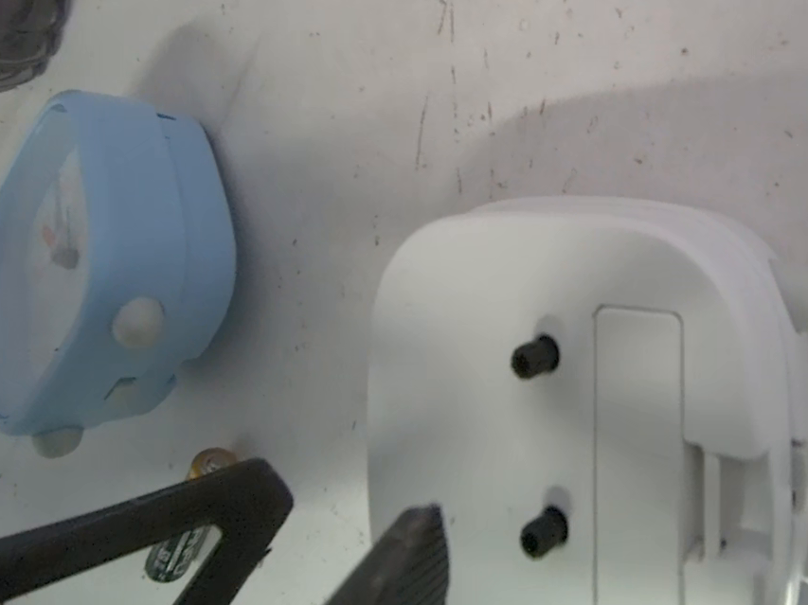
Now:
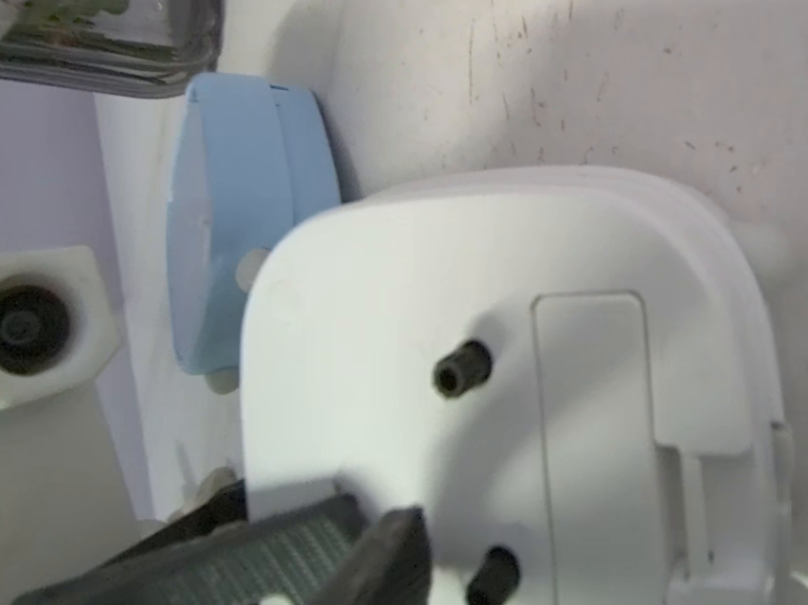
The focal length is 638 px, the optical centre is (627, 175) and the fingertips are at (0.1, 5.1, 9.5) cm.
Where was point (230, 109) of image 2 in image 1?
[109, 132]
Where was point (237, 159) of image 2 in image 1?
[119, 189]
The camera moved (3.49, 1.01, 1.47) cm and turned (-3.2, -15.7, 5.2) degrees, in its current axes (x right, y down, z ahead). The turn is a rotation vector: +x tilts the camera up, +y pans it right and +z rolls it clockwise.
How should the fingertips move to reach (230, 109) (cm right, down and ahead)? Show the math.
Match in image 1: (109, 132)
Lens distortion: small
Corrected for the turn = (109, 132) rotated by (3.2, 15.7, -5.2) degrees = (347, 138)
Shift in x = 347 − 230 = 117 px
Pixels from centre = 347 − 627 = -280 px
Depth = (focal length × move right − pixels from centre × move ahead) ÷ shift = (638 × 3.49 − (-280) × 1.47) ÷ 117 = (2226.62 − (-411.6)) ÷ 117 = 2638.22 ÷ 117 = 22.5 cm
Right of the camera = (x − centre x) × depth ÷ focal length = (230 − 627) × 22.5 ÷ 638 = -14.0 cm
Down from the camera = (y − centre y) × depth ÷ focal length = (109 − 175) × 22.5 ÷ 638 = -2.3 cm
From the fingertips = (right, down, depth) − fingertips = (-14.0, -2.3, 22.5) − (0.1, 5.1, 9.5) = (-14.1, -7.4, 13.0) cm
If I closed now, would that point be between the fingertips? no
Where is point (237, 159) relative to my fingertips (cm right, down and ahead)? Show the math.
Match in image 1: (119, 189)
Lens distortion: small
Corrected for the turn = (119, 189) rotated by (3.2, 15.7, -5.2) degrees = (360, 186)
Shift in x = 360 − 237 = 123 px
Pixels from centre = 360 − 627 = -267 px
Depth = (focal length × move right − pixels from centre × move ahead) ÷ shift = (638 × 3.49 − (-267) × 1.47) ÷ 123 = (2226.62 − (-392.49)) ÷ 123 = 2619.11 ÷ 123 = 21.3 cm
Right of the camera = (x − centre x) × depth ÷ focal length = (237 − 627) × 21.3 ÷ 638 = -13.0 cm
Down from the camera = (y − centre y) × depth ÷ focal length = (159 − 175) × 21.3 ÷ 638 = -0.5 cm
From the fingertips = (right, down, depth) − fingertips = (-13.0, -0.5, 21.3) − (0.1, 5.1, 9.5) = (-13.1, -5.6, 11.8) cm
If I closed now, would that point be between the fingertips? no
